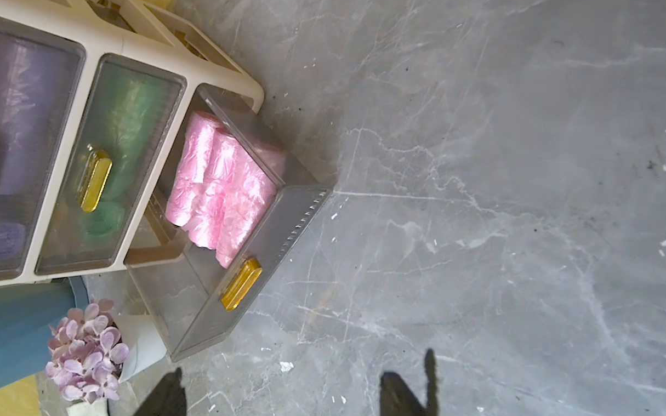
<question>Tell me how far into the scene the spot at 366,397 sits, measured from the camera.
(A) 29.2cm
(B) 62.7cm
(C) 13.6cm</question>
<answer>A</answer>
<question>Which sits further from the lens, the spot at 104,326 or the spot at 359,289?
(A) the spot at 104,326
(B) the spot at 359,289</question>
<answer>A</answer>
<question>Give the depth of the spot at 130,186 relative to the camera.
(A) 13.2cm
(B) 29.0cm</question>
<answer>B</answer>
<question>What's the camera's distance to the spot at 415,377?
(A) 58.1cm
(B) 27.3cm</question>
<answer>B</answer>
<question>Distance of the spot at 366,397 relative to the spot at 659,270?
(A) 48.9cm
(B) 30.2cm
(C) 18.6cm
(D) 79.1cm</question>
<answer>C</answer>
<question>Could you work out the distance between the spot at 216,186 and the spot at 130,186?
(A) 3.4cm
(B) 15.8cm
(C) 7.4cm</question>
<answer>C</answer>
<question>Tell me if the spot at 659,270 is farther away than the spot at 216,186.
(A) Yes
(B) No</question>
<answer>B</answer>
